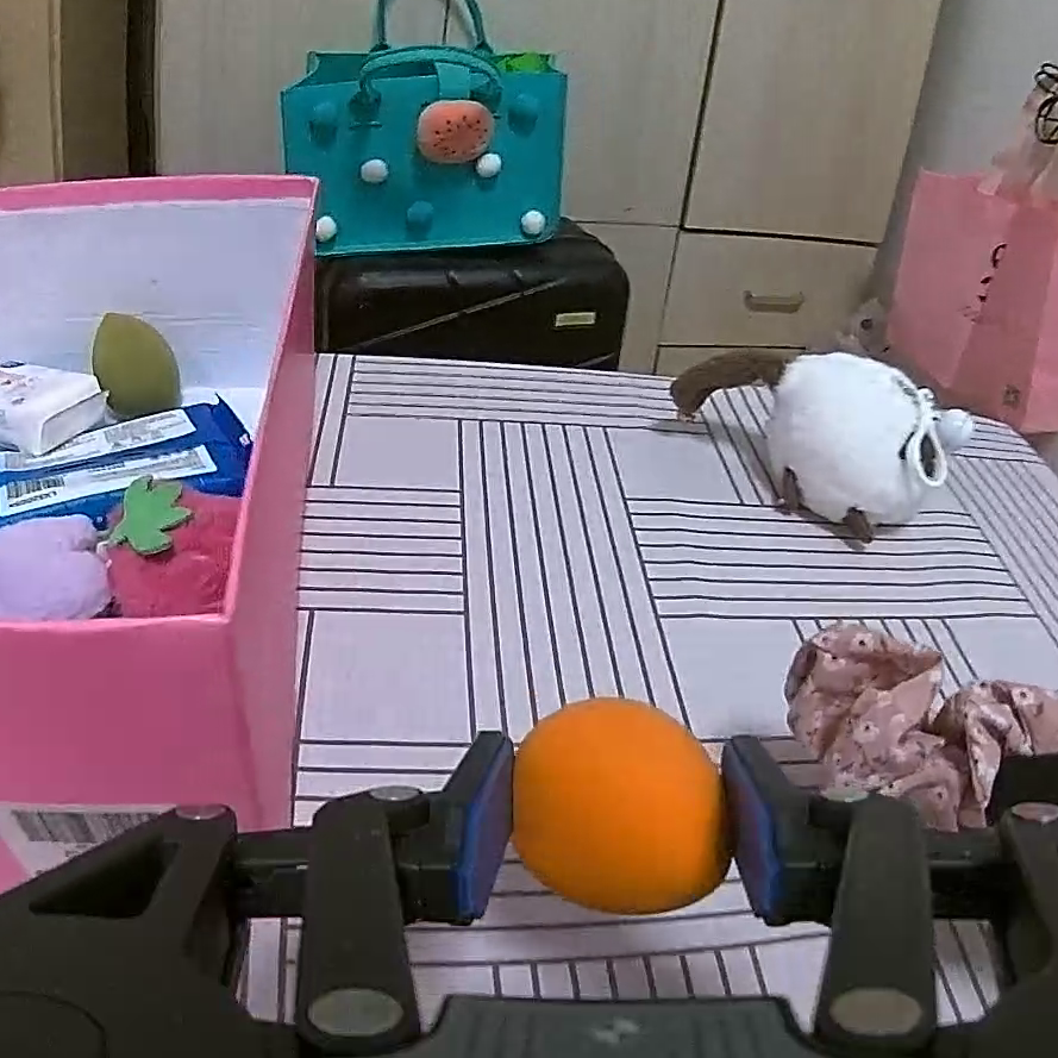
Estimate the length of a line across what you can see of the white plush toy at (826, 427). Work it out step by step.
Actual span: about 11.5 cm
Edges: (711, 358), (931, 491)
Span in pixels = sqrt((931 - 711)^2 + (491 - 358)^2) = 257 px
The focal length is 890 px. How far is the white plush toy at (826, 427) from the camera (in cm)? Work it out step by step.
Distance = focal length * actual span / span in pixels = 890 * 11.5 / 257 = 39.8 cm
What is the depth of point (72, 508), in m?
0.284
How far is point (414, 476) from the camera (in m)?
0.377
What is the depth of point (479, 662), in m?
0.298
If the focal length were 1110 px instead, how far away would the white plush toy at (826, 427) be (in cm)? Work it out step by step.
Distance = focal length * actual span / span in pixels = 1110 * 11.5 / 257 = 49.7 cm
